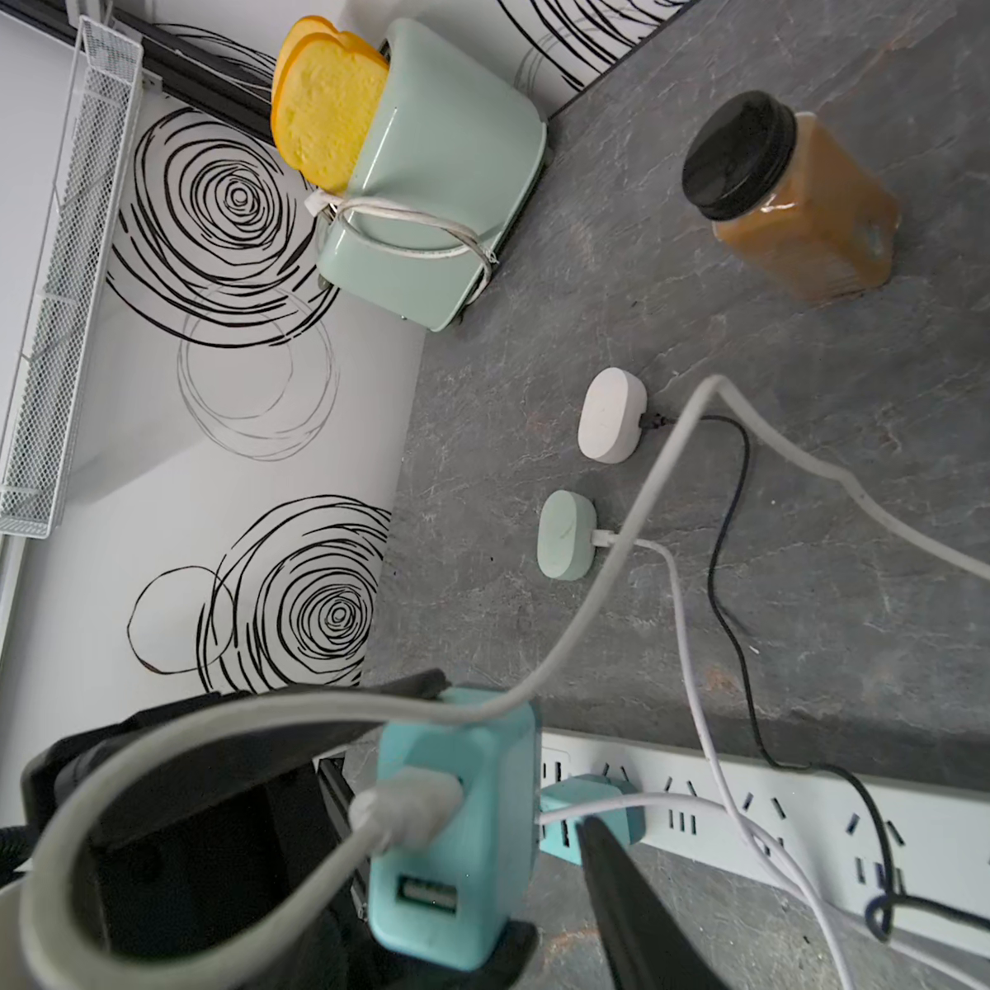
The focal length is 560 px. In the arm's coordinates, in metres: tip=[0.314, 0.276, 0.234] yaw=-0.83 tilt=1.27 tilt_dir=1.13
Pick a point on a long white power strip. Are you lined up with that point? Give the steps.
Long white power strip: at (977, 822)
Going straight down, the gripper lands at: (906, 864)
Gap right in the image: about 0.024 m
Gap up in the image: about 0.010 m
Image right, in the arm's axes = (cos(yaw), sin(yaw)) = (cos(-0.83), sin(-0.83)) = (0.675, -0.738)
Image up, in the arm's axes = (-sin(yaw), cos(yaw)) = (0.738, 0.675)
Move = gap right * image right + gap up * image up = 0.024 * (0.675, -0.738) + 0.010 * (0.738, 0.675) = (0.024, -0.011) m
Target = tip + move = (0.314, 0.276) + (0.024, -0.011) = (0.338, 0.265) m
Distance to move = sqrt(0.024^2 + (-0.011)^2) = 0.026 m
Lined up (within 0.02 m)? 0.026 >= 0.02, so no
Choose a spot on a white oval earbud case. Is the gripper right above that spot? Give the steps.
White oval earbud case: at (612, 417)
Going straight down, the gripper lands at: (906, 864)
Gap right in the image: about -0.085 m
Gap up in the image: about 0.251 m
Image right, in the arm's axes = (cos(yaw), sin(yaw)) = (cos(-0.83), sin(-0.83)) = (0.675, -0.738)
Image up, in the arm's axes = (-sin(yaw), cos(yaw)) = (0.738, 0.675)
Move = gap right * image right + gap up * image up = -0.085 * (0.675, -0.738) + 0.251 * (0.738, 0.675) = (0.128, 0.232) m
Target = tip + move = (0.314, 0.276) + (0.128, 0.232) = (0.442, 0.508) m
Distance to move = sqrt(0.128^2 + 0.232^2) = 0.265 m
Lined up (within 0.02 m)? 0.265 >= 0.02, so no
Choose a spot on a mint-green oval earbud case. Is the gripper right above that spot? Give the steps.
Mint-green oval earbud case: at (568, 535)
Going straight down, the gripper lands at: (906, 864)
Gap right in the image: about -0.143 m
Gap up in the image: about 0.192 m
Image right, in the arm's axes = (cos(yaw), sin(yaw)) = (cos(-0.83), sin(-0.83)) = (0.675, -0.738)
Image up, in the arm's axes = (-sin(yaw), cos(yaw)) = (0.738, 0.675)
Move = gap right * image right + gap up * image up = -0.143 * (0.675, -0.738) + 0.192 * (0.738, 0.675) = (0.045, 0.235) m
Target = tip + move = (0.314, 0.276) + (0.045, 0.235) = (0.359, 0.511) m
Distance to move = sqrt(0.045^2 + 0.235^2) = 0.239 m
Lined up (within 0.02 m)? 0.239 >= 0.02, so no
